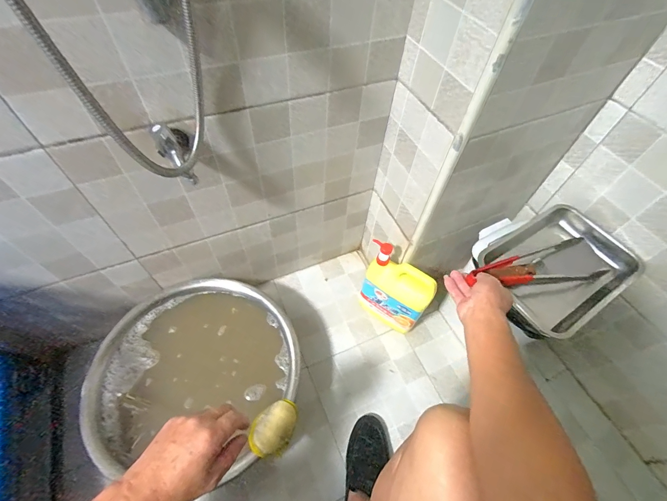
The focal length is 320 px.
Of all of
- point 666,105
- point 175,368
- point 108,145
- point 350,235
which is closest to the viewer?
point 108,145

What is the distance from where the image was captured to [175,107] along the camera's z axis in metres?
0.525

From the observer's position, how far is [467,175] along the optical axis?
652mm

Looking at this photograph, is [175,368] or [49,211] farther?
[175,368]

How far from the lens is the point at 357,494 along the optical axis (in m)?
0.678

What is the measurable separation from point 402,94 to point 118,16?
47.3 centimetres

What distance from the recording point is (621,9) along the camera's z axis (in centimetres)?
46.7

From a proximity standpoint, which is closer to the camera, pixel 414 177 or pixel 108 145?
pixel 108 145

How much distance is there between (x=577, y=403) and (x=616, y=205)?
1.980ft

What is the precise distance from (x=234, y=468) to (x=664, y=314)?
0.942 meters

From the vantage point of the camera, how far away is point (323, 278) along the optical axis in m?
1.071

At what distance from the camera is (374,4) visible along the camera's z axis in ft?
1.700

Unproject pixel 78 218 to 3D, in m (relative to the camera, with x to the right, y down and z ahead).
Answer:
(-0.486, -0.061, 0.610)

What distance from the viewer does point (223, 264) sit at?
0.911m

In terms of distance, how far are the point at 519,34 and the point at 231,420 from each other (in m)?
0.615

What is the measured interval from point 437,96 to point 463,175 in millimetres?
169

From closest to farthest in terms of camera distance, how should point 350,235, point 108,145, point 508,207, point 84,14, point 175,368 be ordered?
1. point 84,14
2. point 108,145
3. point 175,368
4. point 508,207
5. point 350,235

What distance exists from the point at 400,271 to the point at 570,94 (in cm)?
47.6

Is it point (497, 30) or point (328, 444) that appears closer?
point (497, 30)

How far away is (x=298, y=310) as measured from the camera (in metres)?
1.021

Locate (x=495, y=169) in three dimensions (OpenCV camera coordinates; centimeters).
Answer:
(35.2, -17.5, 69.5)

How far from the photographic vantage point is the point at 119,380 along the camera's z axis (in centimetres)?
73.2

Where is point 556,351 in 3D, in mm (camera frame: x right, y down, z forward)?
(650, 294, 937)
